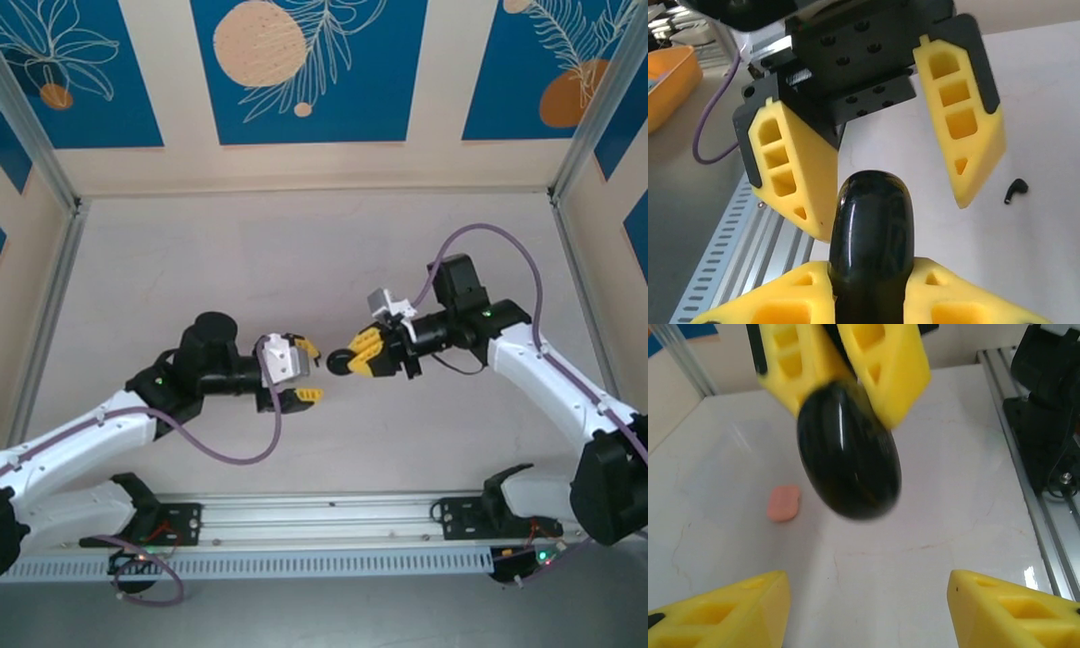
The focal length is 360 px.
depth from camera for the case at [870, 236]
Report lengths in inches.

3.2

Quick one: depth of pixel [861, 274]? Report lengths in inches.

3.1

Which is nearest the camera out of pixel [942, 129] and pixel [864, 237]?

pixel [864, 237]

Which lies at a shorter distance from the camera: pixel [839, 205] or pixel [1065, 137]?

pixel [839, 205]

is pixel [738, 317] closer than 1in to the camera

no

So is pixel [824, 215] further from the camera than 10in, would you say?

no

Can you measure pixel [1065, 137] to the case at [870, 236]? Report lengths in inches.

16.3

